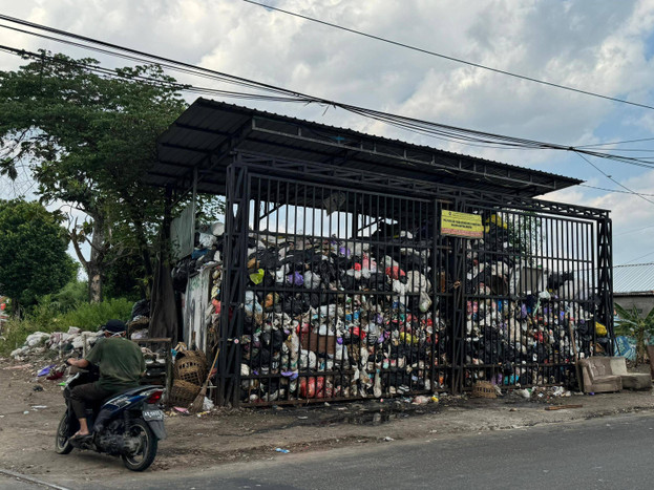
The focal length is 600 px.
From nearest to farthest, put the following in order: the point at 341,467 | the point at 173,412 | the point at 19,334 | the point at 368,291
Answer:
the point at 341,467
the point at 173,412
the point at 368,291
the point at 19,334

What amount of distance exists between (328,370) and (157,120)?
33.2 ft

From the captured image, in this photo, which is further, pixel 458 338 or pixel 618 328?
pixel 618 328

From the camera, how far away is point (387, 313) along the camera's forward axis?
1138 centimetres

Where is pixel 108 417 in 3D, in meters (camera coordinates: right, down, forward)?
(-2.19, 1.72, 5.99)

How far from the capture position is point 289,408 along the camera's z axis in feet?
33.0

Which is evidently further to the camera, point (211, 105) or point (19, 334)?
point (19, 334)

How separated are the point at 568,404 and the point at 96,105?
749 inches

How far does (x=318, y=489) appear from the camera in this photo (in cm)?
513

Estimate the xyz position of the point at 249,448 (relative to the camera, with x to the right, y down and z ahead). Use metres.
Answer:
(-0.94, 2.47, 7.25)

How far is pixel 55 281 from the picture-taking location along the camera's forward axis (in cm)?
3936

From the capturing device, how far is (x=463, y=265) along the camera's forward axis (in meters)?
12.2

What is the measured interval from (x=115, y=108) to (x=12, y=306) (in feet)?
82.4

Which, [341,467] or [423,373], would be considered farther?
[423,373]

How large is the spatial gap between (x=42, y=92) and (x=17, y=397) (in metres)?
14.7

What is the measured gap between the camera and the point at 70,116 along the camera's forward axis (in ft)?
67.2

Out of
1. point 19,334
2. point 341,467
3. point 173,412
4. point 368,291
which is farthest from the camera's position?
point 19,334

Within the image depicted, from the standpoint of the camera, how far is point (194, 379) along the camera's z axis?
979 centimetres

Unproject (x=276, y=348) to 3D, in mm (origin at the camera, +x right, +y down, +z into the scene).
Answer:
(-856, 1766, 10157)

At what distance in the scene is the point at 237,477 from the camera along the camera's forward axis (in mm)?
5669

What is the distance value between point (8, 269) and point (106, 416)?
1480 inches

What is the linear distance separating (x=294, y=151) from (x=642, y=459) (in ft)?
31.0

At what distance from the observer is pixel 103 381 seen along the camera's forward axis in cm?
612
